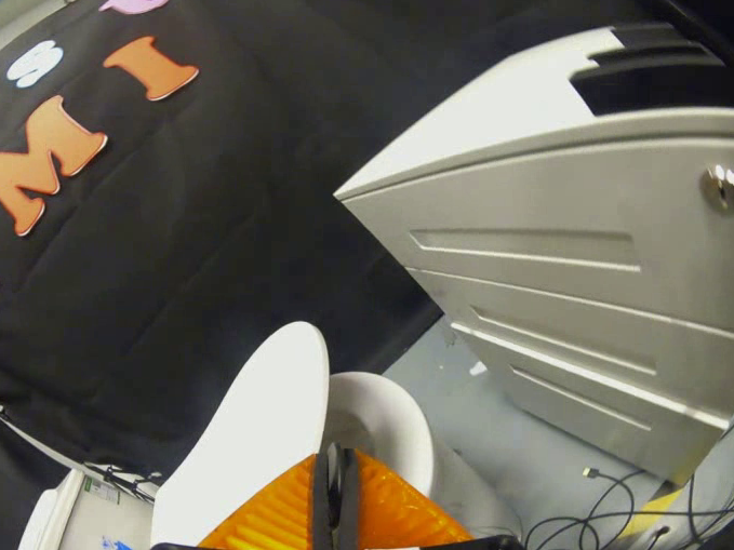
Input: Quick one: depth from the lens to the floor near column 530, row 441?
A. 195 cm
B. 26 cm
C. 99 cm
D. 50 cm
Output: D.
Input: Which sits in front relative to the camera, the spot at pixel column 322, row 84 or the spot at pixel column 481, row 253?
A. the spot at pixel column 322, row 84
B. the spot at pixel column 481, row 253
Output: B.
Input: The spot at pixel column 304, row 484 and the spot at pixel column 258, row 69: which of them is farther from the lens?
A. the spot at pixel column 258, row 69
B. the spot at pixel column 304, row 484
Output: A.
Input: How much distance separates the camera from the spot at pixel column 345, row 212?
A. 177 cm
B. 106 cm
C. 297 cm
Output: B.
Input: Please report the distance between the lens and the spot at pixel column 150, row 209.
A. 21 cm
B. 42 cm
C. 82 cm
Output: C.
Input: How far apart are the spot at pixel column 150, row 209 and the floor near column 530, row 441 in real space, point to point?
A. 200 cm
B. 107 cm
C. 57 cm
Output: B.
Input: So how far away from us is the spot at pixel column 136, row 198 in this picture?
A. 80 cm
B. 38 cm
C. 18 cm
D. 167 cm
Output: A.
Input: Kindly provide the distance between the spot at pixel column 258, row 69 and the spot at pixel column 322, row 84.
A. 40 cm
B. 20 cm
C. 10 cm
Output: B.
